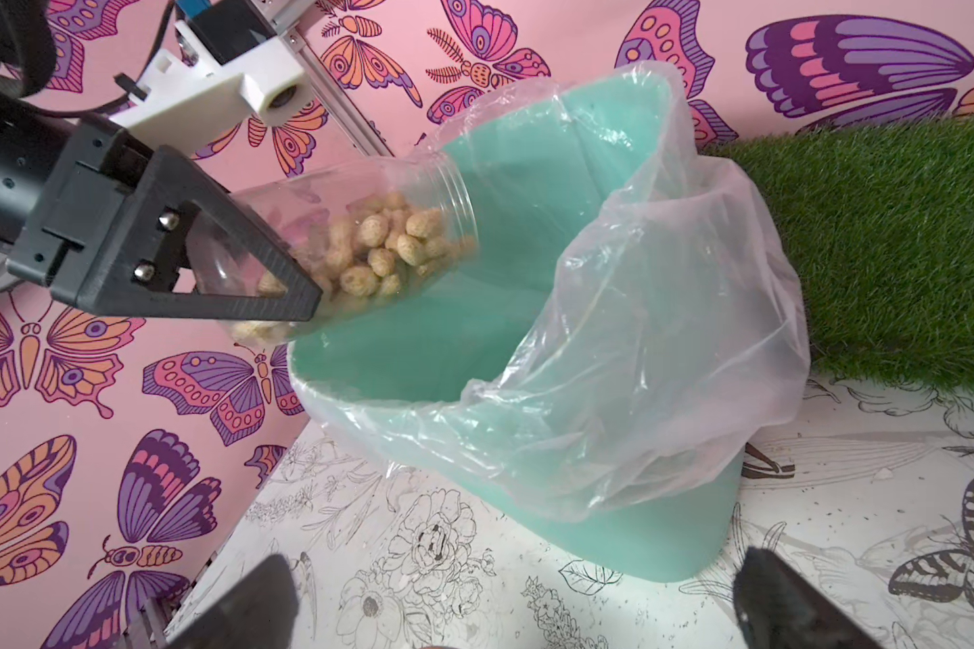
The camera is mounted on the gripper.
**What lateral offset do the fingertips have to make up to be aligned with the jar located at (375,225)?
A: right 0.069 m
B: left 0.069 m**
B

**Along the approach axis, how far is the jar located at (375,225) ahead of the jaws?
A: 0.152 m
B: 0.402 m
C: 0.094 m
D: 0.248 m**
A

